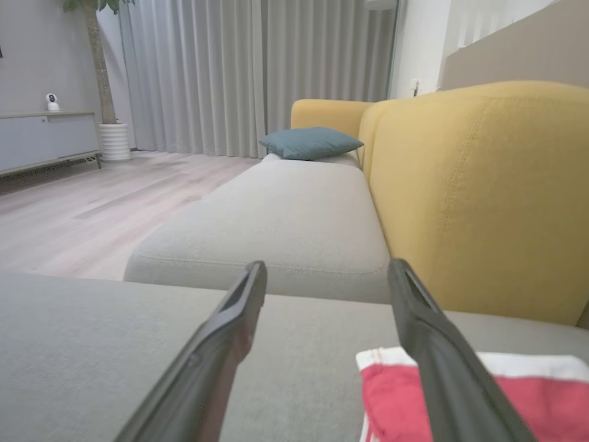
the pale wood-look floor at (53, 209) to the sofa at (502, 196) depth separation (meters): 1.48
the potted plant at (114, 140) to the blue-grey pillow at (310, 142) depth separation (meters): 1.58
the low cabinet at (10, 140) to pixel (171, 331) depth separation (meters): 1.82
